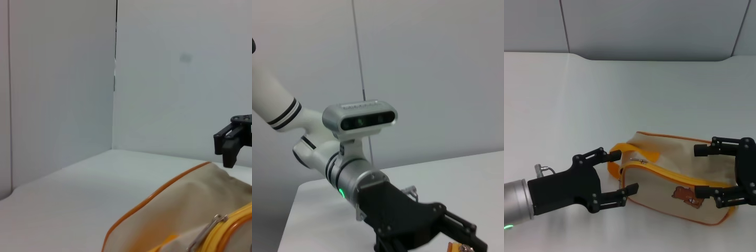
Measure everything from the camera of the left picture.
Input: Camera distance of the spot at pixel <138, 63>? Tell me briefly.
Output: 871 millimeters or so.
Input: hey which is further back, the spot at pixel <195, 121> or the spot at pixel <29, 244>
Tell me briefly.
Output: My answer is the spot at pixel <195, 121>.
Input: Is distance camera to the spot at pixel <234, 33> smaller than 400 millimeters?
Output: No.
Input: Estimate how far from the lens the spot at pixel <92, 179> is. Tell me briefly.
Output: It's 633 millimeters away.
